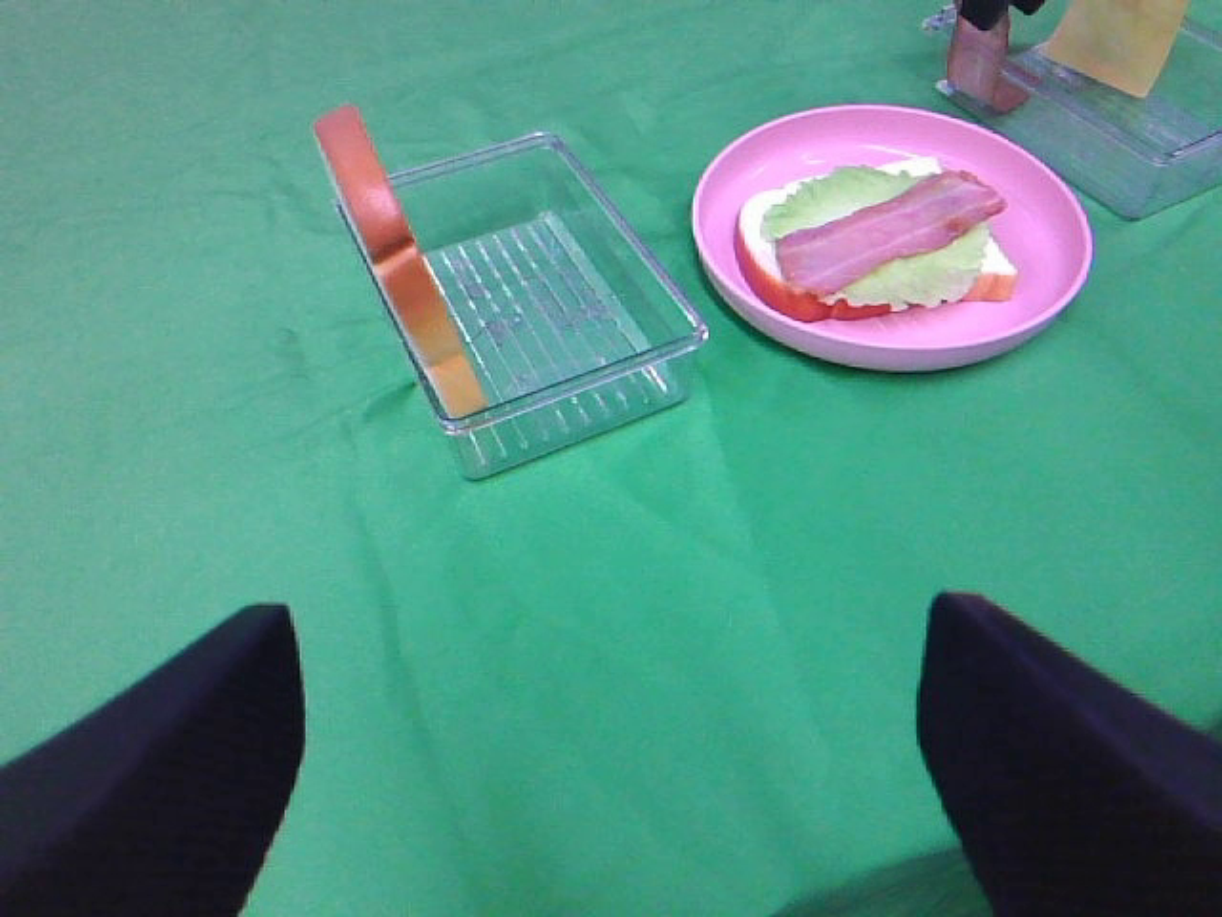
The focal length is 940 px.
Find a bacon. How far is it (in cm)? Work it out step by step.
Position in the image: (821, 258)
Endpoints: (784, 275), (990, 189)
Span in the image = sqrt((990 - 784)**2 + (275 - 189)**2) = 223 px
Actual span ~ 12.6 cm
Distance from the camera = focal length * actual span / span in the image = 940 * 12.6 / 223 = 53.1 cm
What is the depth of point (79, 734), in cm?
8.6
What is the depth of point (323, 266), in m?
0.55
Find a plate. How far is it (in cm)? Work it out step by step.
Position in the image: (1041, 228)
Endpoints: (695, 237), (1091, 237)
Span in the image = 1091 - 695 = 396 px
Actual span ~ 20.7 cm
Distance from the camera = focal length * actual span / span in the image = 940 * 20.7 / 396 = 49.1 cm
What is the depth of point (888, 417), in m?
0.46
